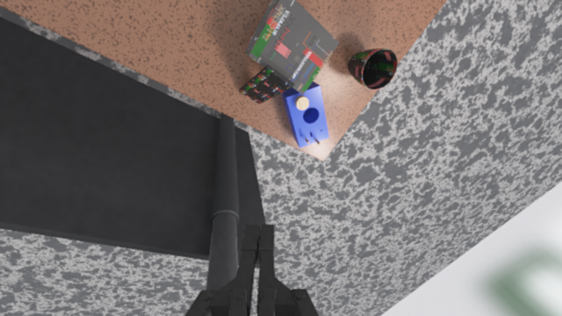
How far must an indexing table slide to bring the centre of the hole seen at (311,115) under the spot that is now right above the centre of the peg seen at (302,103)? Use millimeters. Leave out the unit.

44

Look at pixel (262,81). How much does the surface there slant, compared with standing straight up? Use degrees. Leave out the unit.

32

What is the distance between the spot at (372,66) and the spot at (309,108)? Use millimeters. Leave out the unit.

176

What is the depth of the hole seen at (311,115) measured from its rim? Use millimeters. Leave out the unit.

47

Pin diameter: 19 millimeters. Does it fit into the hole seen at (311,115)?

yes

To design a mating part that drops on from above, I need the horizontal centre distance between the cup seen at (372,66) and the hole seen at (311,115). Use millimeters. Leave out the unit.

164

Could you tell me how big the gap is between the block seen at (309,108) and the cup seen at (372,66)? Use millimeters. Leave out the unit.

80

